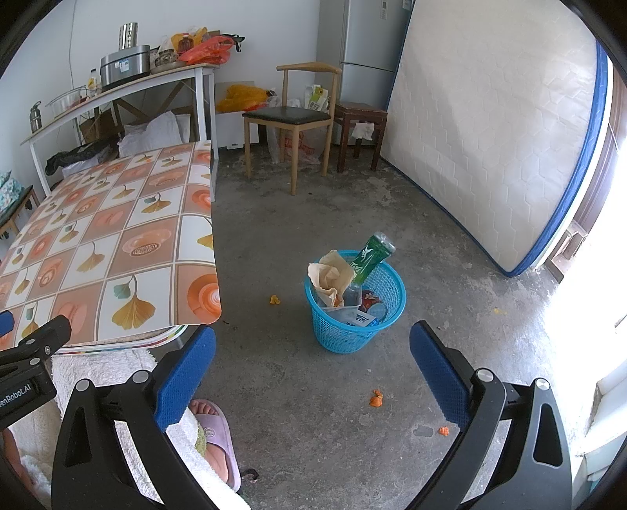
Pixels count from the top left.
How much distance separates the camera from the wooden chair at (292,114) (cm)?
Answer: About 110.8 cm from the camera.
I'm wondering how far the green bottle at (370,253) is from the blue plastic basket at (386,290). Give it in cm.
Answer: Straight line: 12.0 cm.
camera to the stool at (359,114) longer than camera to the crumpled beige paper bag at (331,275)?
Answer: Yes.
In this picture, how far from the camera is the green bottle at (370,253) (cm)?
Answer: Around 58.5 cm.
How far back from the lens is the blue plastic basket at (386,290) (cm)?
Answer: I'd estimate 62.4 cm.
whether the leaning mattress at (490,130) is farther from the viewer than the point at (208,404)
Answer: Yes.
